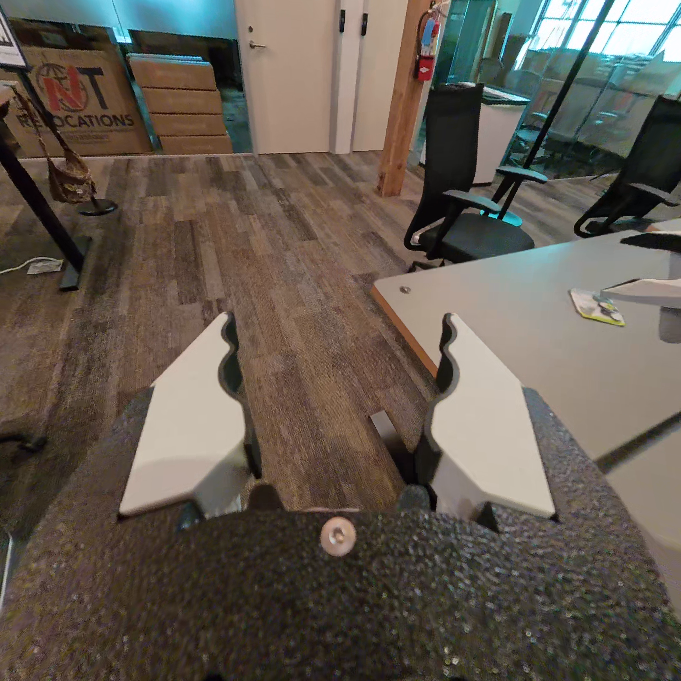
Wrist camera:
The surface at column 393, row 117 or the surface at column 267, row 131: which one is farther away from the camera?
surface at column 267, row 131
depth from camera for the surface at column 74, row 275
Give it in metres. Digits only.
1.65
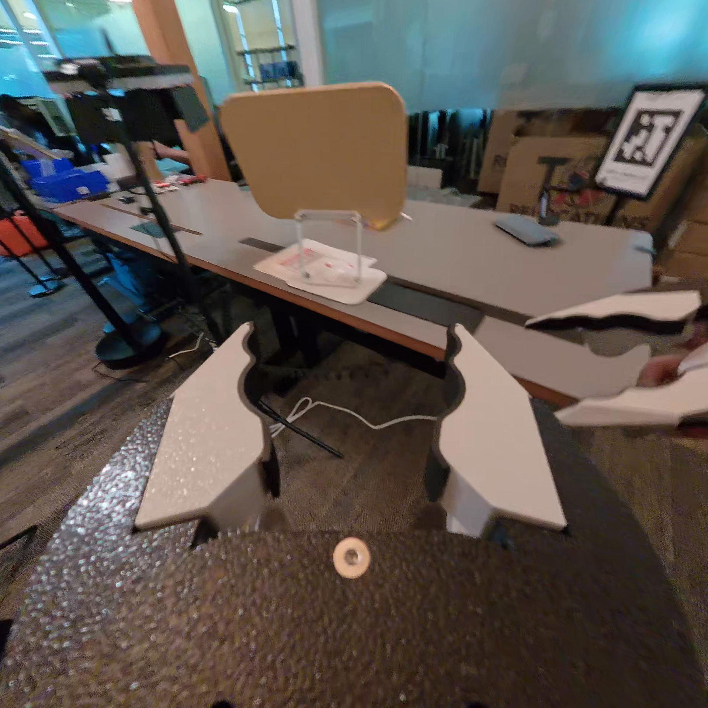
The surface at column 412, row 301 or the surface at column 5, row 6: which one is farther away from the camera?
surface at column 5, row 6
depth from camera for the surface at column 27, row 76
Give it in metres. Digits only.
3.87
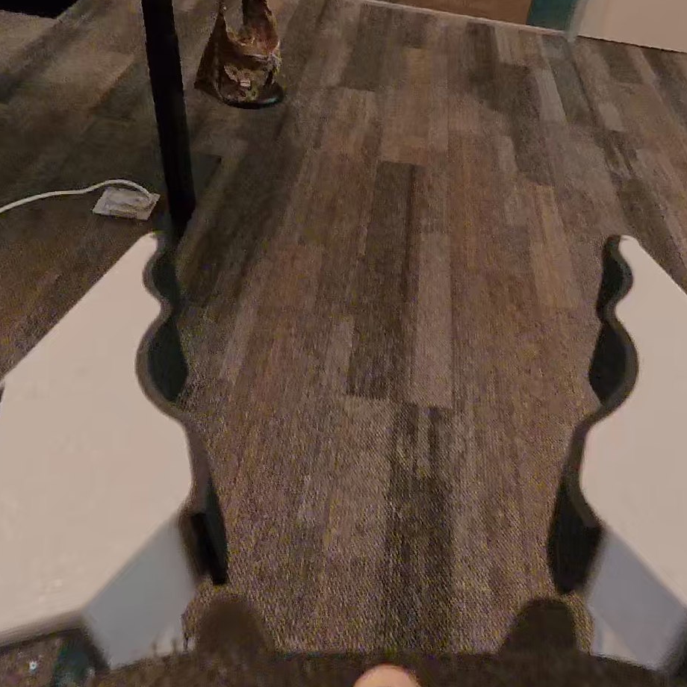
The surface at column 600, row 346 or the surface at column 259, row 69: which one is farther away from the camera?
surface at column 259, row 69
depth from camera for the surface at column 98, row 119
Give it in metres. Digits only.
2.04
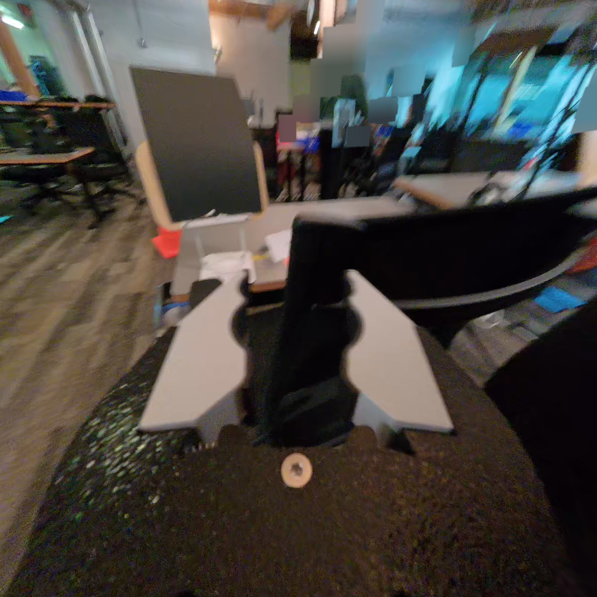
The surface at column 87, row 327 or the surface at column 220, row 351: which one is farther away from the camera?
surface at column 87, row 327
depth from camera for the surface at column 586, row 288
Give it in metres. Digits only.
2.07
